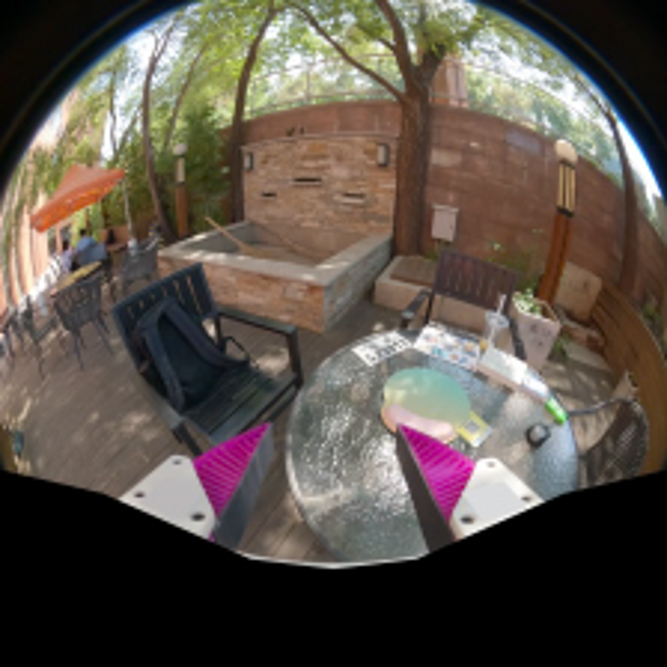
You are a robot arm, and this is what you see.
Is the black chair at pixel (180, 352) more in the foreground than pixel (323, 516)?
No

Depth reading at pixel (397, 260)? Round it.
2.9m

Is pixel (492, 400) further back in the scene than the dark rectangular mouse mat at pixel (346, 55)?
No dark rectangular mouse mat visible

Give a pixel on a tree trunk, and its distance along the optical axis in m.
(412, 150), 2.4m

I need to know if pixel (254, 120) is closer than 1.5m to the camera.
No

